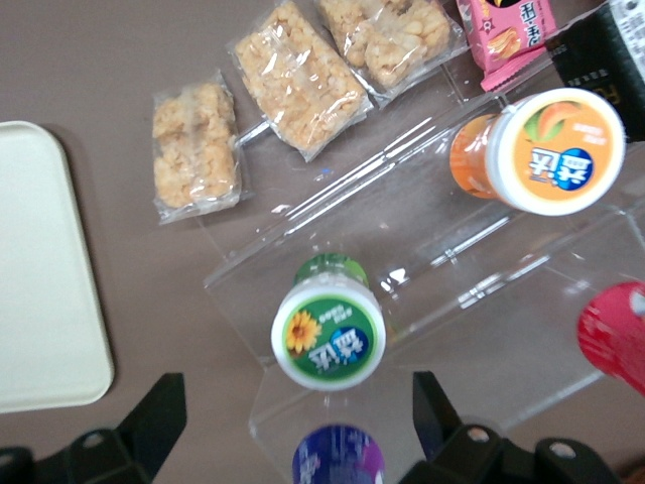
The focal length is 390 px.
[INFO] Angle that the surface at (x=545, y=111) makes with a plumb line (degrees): 85
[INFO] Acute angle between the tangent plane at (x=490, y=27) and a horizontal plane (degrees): 7
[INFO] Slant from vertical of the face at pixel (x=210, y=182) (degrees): 78
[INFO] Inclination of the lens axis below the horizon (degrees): 80
